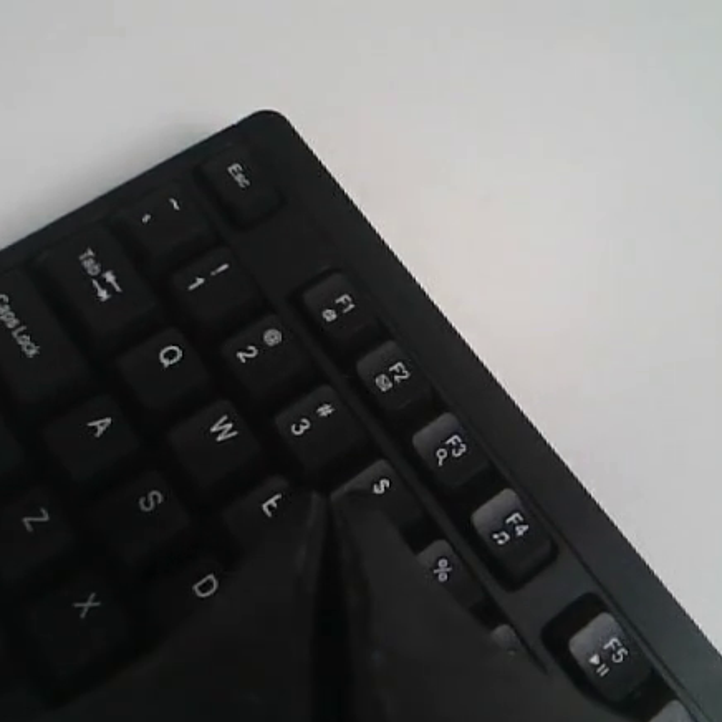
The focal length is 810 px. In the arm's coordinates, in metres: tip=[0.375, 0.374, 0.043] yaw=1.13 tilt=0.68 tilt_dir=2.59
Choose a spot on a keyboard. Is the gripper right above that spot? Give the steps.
Keyboard: pixel (43, 459)
Spot straight below the gripper: (293, 605)
Gap right in the picture ~ -0.051 m
Gap up in the picture ~ 0.026 m
Picture right, in the arm's axes = (cos(yaw), sin(yaw)) = (cos(1.13), sin(1.13)) = (0.427, 0.904)
Picture up, in the arm's axes = (-sin(yaw), cos(yaw)) = (-0.904, 0.427)
Move = gap right * picture right + gap up * picture up = -0.051 * (0.427, 0.904) + 0.026 * (-0.904, 0.427) = (-0.045, -0.035) m
Target = tip + move = (0.375, 0.374) + (-0.045, -0.035) = (0.330, 0.339) m
Length of the move = sqrt((-0.045)**2 + (-0.035)**2) = 0.057 m
Lined up (within 0.02 m)? 0.057 >= 0.02, so no
